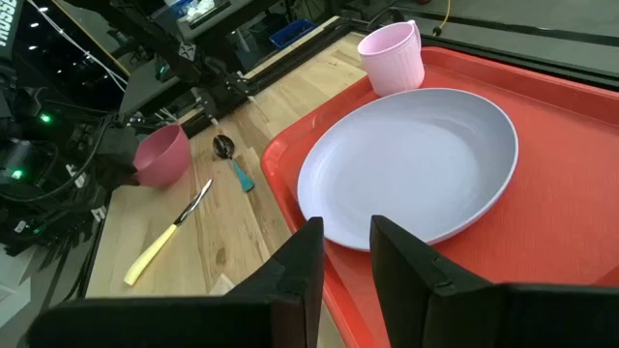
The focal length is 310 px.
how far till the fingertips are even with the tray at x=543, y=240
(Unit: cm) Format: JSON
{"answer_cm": 13.5}
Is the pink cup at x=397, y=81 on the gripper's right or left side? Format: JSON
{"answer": "right"}
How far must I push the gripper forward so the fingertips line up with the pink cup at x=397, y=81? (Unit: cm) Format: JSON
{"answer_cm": 38.6}
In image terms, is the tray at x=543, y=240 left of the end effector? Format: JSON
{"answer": false}
